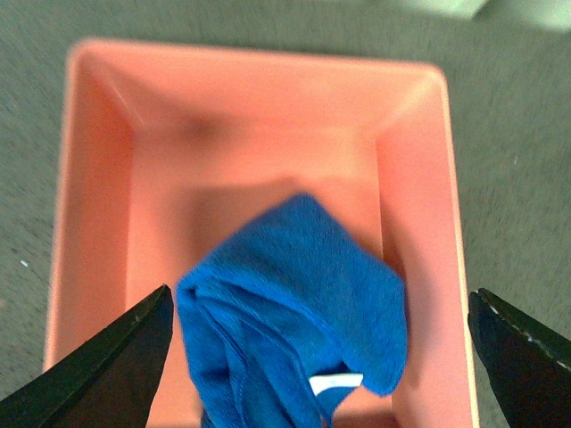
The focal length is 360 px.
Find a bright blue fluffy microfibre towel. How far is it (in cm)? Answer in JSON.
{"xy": [288, 305], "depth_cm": 22.5}
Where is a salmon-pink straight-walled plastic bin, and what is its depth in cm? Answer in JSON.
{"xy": [189, 138], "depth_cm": 31.5}
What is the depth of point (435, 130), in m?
0.25
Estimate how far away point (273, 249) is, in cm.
24.2
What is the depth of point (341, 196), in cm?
32.8
